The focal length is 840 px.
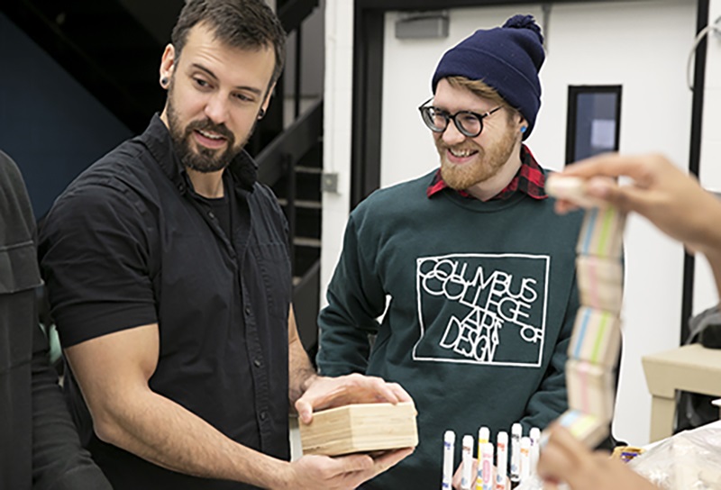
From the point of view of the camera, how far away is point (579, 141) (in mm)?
3912

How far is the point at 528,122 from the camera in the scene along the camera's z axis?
6.09 feet

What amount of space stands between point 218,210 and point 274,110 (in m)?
4.20

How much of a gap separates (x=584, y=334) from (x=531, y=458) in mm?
925

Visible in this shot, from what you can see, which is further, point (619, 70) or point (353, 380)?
point (619, 70)

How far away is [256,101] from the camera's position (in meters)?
1.63

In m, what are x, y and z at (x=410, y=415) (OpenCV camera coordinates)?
(0.08, 0.28, 1.38)

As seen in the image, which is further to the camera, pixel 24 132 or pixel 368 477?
pixel 24 132

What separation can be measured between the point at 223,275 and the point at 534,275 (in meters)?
0.66

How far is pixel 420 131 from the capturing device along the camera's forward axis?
172 inches

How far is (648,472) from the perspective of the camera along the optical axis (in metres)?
1.17

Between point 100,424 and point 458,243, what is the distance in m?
0.83

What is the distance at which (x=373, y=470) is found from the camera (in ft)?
4.60

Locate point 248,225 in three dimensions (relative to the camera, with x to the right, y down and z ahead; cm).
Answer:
(-23, -4, 173)

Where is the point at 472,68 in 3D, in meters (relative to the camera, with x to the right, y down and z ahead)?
(0.23, -0.37, 1.75)

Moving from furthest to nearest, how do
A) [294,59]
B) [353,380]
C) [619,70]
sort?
[294,59] > [619,70] > [353,380]

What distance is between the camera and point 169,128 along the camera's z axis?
160cm

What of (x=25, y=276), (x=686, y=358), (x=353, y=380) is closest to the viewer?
(x=25, y=276)

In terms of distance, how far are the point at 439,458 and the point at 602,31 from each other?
8.84 feet

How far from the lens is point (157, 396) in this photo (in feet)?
4.60

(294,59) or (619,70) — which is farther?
(294,59)

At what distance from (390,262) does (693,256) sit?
6.69ft

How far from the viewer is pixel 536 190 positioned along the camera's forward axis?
184cm
